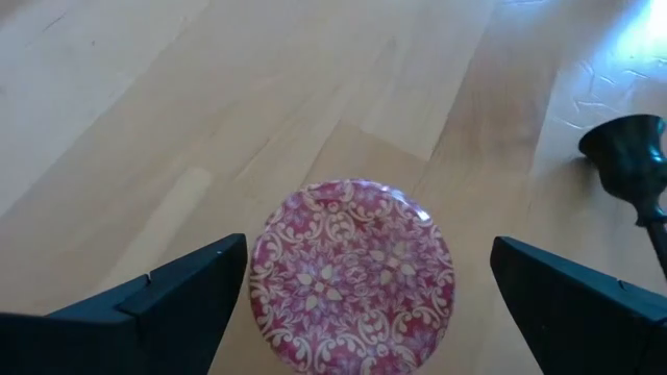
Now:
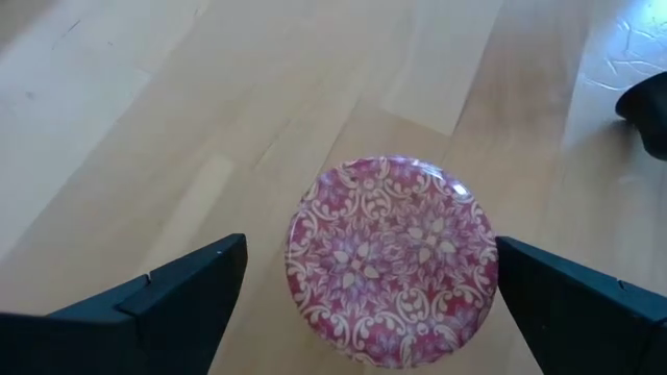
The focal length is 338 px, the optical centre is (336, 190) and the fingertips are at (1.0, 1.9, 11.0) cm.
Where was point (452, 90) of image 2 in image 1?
[431, 117]
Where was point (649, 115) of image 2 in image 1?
[609, 155]
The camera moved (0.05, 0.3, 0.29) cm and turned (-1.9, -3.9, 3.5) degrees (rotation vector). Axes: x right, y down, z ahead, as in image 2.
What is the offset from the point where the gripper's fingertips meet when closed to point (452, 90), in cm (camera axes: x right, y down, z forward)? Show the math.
In image 1: (431, 117)
Lens distortion: small
Corrected for the turn = (431, 117) rotated by (1.9, 3.9, -3.5) degrees = (452, 97)
Disparity in y = 97 − 90 = 7 px, too small to triangulate
Depth by eye ≈ 16.5 cm
Right of the camera = (x − centre x) × depth ÷ focal length = (452 − 336) × 16.5 ÷ 338 = 5.7 cm
Down from the camera = (y − centre y) × depth ÷ focal length = (90 − 190) × 16.5 ÷ 338 = -4.9 cm
Offset = (right, down, depth) − fingertips = (5.7, -4.9, 16.5) − (1.0, 1.9, 11.0) = (4.7, -6.8, 5.5) cm
Is that point where the fingertips would close? no
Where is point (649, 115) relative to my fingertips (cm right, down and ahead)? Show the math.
In image 1: (609, 155)
Lens distortion: small
Corrected for the turn = (609, 155) rotated by (1.9, 3.9, -3.5) degrees = (648, 123)
Disparity in y = 123 − 115 = 8 px, too small to triangulate
Depth by eye ≈ 14.2 cm
Right of the camera ≈ 13.3 cm
Down from the camera ≈ -3.2 cm
Offset = (right, down, depth) − fingertips = (13.3, -3.2, 14.2) − (1.0, 1.9, 11.0) = (12.3, -5.1, 3.2) cm
Is that point where the fingertips would close? no
